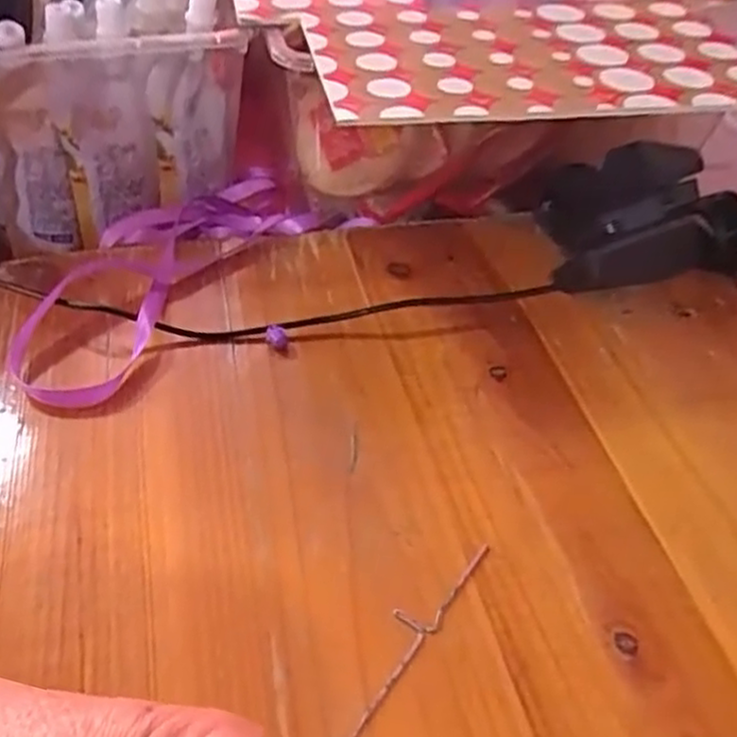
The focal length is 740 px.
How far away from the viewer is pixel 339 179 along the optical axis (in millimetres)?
494

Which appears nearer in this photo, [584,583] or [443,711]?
[443,711]

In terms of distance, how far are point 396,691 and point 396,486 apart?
3.79 inches

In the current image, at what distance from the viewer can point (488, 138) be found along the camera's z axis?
498 mm

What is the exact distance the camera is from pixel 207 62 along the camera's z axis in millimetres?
487

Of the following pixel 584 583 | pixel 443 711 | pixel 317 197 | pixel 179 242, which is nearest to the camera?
pixel 443 711

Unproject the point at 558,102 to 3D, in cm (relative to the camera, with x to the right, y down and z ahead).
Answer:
(8.6, -12.1, 38.6)

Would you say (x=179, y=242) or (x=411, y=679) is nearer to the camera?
(x=411, y=679)

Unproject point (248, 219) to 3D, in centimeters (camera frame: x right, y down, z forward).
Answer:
(-7.7, -9.0, 47.6)

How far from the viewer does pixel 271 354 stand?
0.384 metres

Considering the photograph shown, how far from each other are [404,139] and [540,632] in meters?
0.321

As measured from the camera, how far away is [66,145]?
18.06 inches

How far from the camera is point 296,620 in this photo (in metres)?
0.269

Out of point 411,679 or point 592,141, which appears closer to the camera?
point 411,679

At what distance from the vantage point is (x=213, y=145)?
500 millimetres

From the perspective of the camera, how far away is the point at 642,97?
1.296ft

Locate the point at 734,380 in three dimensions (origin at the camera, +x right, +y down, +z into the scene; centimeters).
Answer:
(18.0, 0.9, 40.1)

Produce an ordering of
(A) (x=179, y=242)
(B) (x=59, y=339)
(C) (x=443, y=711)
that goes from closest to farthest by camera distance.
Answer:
(C) (x=443, y=711)
(B) (x=59, y=339)
(A) (x=179, y=242)

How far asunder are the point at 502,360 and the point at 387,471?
100mm

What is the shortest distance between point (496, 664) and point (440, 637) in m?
0.022

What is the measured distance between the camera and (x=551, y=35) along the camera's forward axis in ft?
1.476

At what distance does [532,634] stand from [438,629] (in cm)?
3.5

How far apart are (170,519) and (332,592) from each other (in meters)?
0.077
